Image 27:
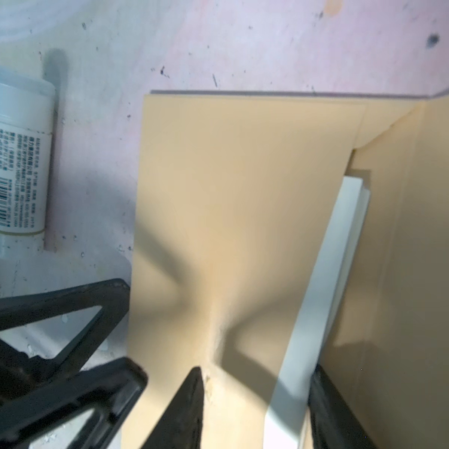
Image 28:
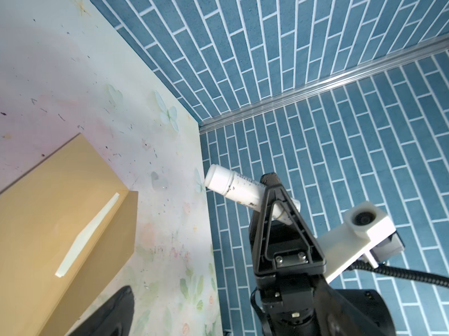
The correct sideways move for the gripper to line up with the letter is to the left.
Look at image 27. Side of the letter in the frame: right.
